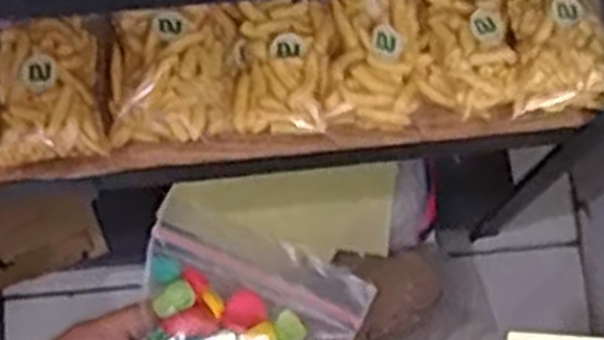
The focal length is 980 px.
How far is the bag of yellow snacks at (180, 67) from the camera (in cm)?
78.8
